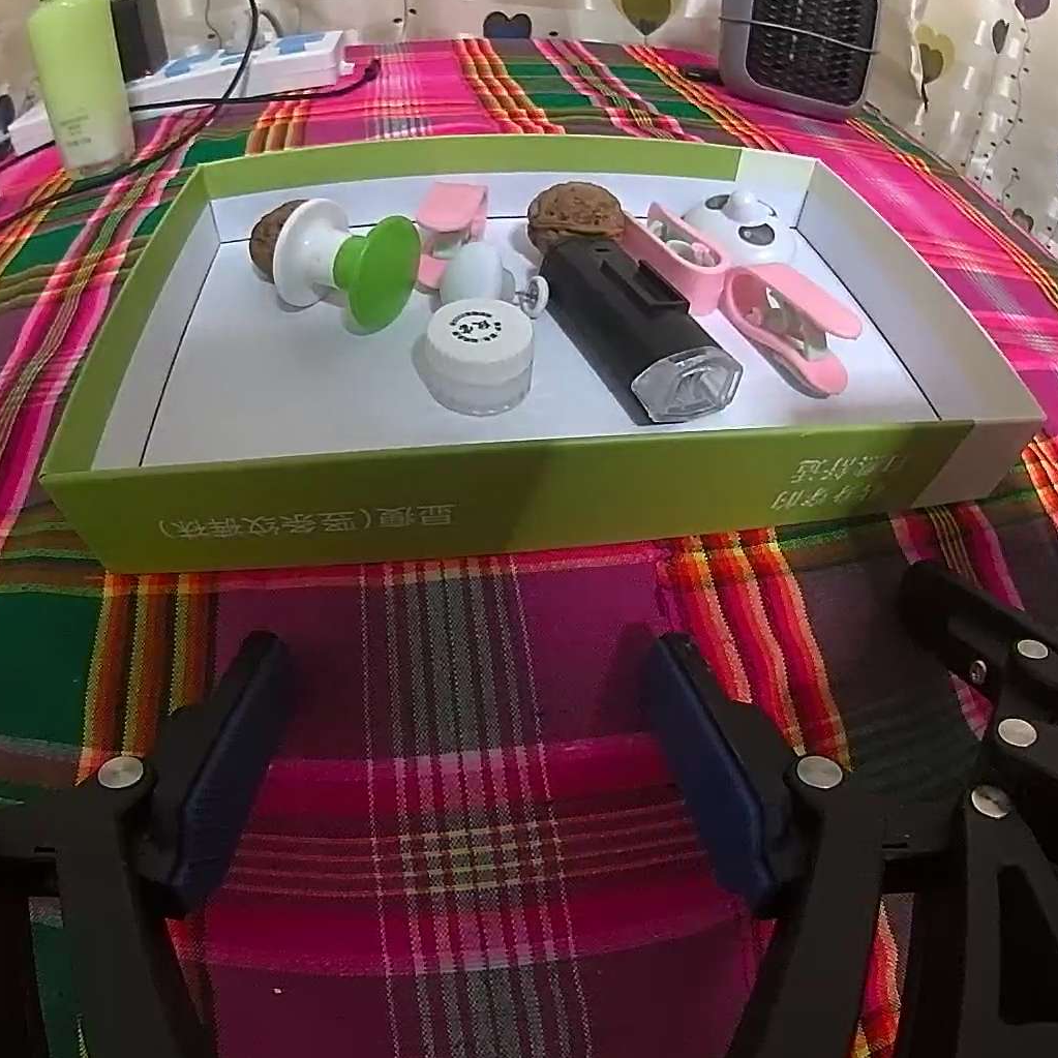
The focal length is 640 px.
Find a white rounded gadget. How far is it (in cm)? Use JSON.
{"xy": [477, 345], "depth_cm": 15.0}
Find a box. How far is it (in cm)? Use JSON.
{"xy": [230, 429], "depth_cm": 15.9}
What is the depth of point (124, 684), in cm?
11.7
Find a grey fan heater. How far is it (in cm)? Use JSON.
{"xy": [798, 4], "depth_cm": 29.0}
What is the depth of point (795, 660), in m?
0.120
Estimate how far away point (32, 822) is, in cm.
6.2
